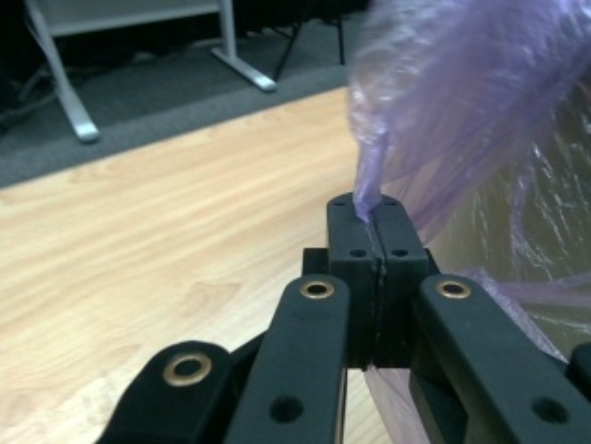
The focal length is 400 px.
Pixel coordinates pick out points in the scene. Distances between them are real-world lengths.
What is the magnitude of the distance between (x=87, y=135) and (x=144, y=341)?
1.445 m

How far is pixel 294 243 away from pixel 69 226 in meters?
0.160

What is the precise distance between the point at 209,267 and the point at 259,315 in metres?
0.051

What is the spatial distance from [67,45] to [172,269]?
1894mm

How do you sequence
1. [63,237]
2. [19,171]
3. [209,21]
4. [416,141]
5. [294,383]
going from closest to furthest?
[294,383] < [416,141] < [63,237] < [19,171] < [209,21]

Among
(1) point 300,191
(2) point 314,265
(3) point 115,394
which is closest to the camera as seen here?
(2) point 314,265

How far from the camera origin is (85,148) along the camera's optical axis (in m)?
1.465

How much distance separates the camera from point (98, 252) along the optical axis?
281mm

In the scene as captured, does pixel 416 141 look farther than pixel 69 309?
No

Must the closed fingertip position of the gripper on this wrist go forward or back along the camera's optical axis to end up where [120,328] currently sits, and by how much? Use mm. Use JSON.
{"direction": "forward", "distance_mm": 128}

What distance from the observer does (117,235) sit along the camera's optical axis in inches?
11.52

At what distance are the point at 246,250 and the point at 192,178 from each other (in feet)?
0.310

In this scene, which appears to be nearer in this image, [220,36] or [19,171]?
[19,171]

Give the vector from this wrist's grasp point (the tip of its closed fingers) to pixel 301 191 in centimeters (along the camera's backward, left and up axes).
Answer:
(-22.0, 1.4, 3.3)

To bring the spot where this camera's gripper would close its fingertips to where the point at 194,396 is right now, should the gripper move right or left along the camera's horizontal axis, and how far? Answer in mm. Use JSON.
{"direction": "left", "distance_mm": 33}

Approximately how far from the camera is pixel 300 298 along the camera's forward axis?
0.240ft

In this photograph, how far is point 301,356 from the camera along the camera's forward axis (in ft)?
0.193

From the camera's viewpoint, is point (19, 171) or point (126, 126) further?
point (126, 126)

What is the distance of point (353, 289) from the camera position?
8.5cm

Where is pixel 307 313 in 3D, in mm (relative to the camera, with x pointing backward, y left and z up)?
(-69, -2, -16)

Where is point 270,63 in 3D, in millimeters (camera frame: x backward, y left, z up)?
(-1975, 118, 773)

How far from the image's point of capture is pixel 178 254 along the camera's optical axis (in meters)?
0.282

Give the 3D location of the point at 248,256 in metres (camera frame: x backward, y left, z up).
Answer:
(-0.281, 0.032, -0.024)

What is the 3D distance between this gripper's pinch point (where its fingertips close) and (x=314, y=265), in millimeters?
23

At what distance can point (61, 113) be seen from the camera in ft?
5.316

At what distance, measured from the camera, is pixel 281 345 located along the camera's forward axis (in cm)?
6.1

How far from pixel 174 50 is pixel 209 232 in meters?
2.035
